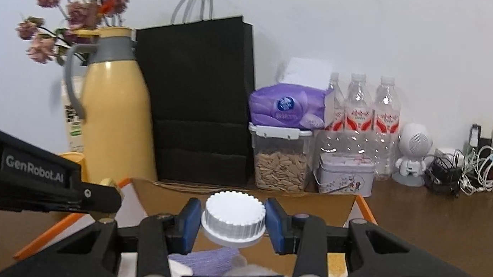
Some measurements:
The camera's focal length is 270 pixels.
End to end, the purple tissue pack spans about 15 centimetres.
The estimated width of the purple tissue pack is 8 centimetres.
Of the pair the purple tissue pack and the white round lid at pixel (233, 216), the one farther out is the purple tissue pack.
